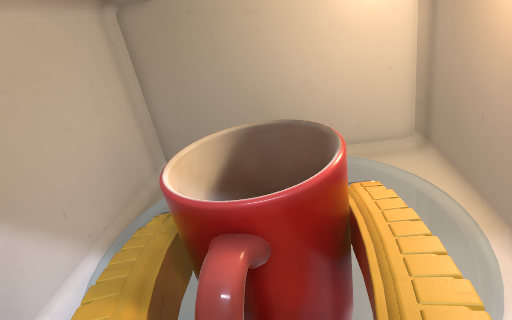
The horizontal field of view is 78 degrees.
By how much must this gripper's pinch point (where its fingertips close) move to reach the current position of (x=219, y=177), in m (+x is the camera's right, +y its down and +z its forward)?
(-0.026, -0.023, 0.009)

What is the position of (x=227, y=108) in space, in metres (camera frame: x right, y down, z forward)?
(-0.035, -0.063, 0.387)

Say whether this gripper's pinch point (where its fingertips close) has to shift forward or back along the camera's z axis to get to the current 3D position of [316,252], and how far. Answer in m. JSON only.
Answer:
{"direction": "back", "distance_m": 0.047}

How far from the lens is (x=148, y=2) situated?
0.34 m

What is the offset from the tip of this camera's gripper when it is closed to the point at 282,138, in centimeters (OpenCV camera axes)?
(0.8, -4.5, 0.5)

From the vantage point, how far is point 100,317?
8.9 centimetres

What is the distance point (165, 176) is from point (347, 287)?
0.09 m

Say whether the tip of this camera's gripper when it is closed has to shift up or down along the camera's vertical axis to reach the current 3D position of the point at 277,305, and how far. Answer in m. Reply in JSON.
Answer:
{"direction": "down", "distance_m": 0.023}

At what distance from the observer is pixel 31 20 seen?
10.03 inches

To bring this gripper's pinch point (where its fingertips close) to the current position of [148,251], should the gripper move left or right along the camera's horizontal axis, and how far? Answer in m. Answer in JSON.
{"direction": "left", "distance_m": 0.048}

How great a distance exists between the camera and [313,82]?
361 millimetres

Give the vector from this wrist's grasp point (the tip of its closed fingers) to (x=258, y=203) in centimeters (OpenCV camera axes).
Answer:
(-0.5, -1.9, -6.3)

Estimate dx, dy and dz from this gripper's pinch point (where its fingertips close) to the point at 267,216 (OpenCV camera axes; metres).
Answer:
(-0.002, -0.014, -0.060)

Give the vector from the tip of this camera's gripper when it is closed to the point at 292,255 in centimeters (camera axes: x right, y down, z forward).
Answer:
(0.7, 0.1, -5.1)

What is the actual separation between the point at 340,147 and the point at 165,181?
0.07 m

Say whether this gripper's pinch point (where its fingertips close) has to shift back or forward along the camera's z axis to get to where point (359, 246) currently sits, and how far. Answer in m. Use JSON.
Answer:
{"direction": "back", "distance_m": 0.040}

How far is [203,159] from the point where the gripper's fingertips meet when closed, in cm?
4.7

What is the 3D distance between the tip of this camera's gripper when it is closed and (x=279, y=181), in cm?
2.8

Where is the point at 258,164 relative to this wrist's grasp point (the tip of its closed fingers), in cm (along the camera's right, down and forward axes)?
(-0.5, -3.1, 1.5)

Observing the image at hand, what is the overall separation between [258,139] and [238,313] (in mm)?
102
